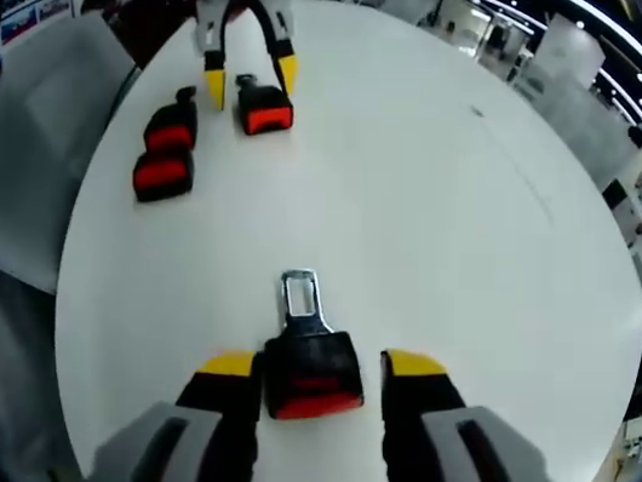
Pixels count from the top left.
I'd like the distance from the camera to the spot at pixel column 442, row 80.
Around 44 cm.

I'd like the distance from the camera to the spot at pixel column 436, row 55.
Around 60 cm.

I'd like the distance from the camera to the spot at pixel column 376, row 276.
Around 17 cm.

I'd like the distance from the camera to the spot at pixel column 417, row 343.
Around 15 cm.

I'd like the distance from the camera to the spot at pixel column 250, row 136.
Around 23 cm.

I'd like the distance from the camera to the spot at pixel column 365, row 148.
Around 24 cm.

